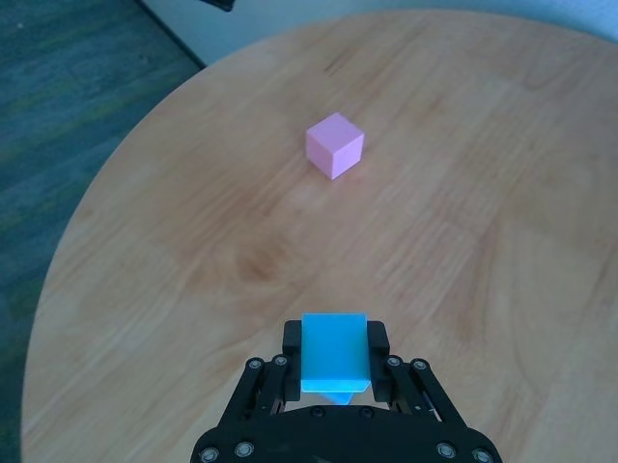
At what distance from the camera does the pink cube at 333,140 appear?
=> Looks like 10.7 inches.
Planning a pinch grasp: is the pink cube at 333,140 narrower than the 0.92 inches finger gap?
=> No.
